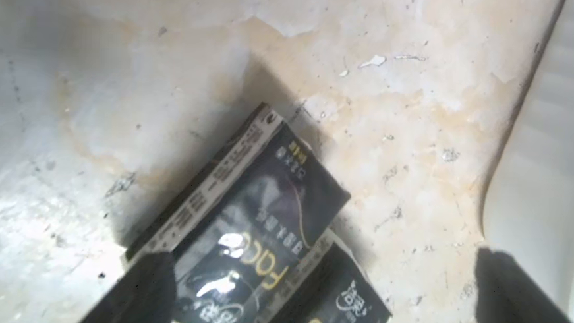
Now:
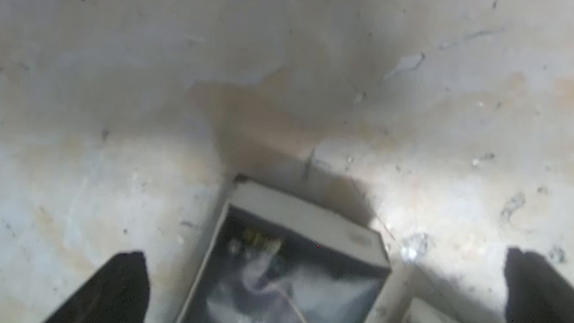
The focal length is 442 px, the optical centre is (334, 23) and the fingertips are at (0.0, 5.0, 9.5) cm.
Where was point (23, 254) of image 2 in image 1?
[18, 123]
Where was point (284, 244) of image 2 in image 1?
[307, 160]
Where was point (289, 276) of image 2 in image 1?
[303, 185]
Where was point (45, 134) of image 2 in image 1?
[107, 8]
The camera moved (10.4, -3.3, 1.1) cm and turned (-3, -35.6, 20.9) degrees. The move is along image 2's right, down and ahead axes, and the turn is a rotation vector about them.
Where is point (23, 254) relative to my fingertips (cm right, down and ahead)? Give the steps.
Match in image 1: (18, 123)
Lens distortion: small
Without the rotation = (18, 123) rotated by (3, 35.6, -20.9) degrees = (371, 126)
Parallax in x = 371 − 23 = 348 px
Pixels from centre = 371 − 334 = 37 px
Depth = (focal length × move right − pixels from centre × move ahead) / parallax = (442 × 10.4 − 37 × 1.1) / 348 = (4596.8 − 40.7) / 348 = 4556.1 / 348 = 13.1 cm
Right of the camera ≈ -9.2 cm
Down from the camera ≈ 6.4 cm
Offset = (right, down, depth) − fingertips = (-9.2, 6.4, 13.1) − (0.0, 5.0, 9.5) = (-9.2, 1.4, 3.6) cm
Is that point where the fingertips would close? no
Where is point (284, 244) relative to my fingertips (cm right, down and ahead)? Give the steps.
Match in image 1: (307, 160)
Lens distortion: small
Without the rotation = (307, 160) rotated by (3, 35.6, -20.9) degrees = (665, 104)
Parallax in x = 665 − 284 = 381 px
Pixels from centre = 665 − 334 = 331 px
Depth = (focal length × move right − pixels from centre × move ahead) / parallax = (442 × 10.4 − 331 × 1.1) / 381 = (4596.8 − 364.1) / 381 = 4232.7 / 381 = 11.1 cm
Right of the camera ≈ -1.2 cm
Down from the camera ≈ 5.2 cm
Offset = (right, down, depth) − fingertips = (-1.2, 5.2, 11.1) − (0.0, 5.0, 9.5) = (-1.2, 0.2, 1.6) cm
Is that point where the fingertips would close? maybe
